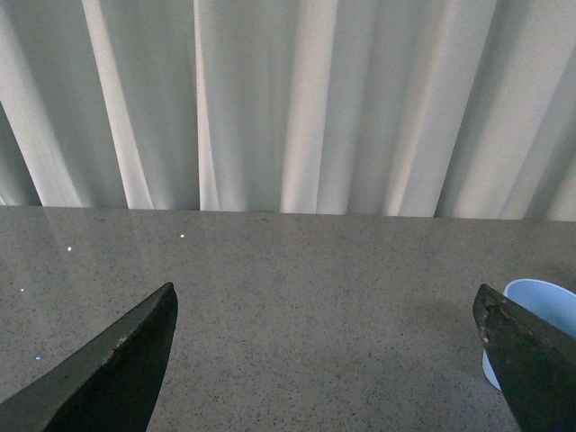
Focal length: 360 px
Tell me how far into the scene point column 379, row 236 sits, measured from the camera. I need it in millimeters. approximately 601 mm
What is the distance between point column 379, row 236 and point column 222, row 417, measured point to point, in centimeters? approximately 37.8 cm
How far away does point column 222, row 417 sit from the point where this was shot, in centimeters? approximately 33.3 cm
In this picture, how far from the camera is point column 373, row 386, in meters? approximately 0.363 m
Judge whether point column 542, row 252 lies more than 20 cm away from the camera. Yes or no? yes
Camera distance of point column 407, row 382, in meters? approximately 0.369 m
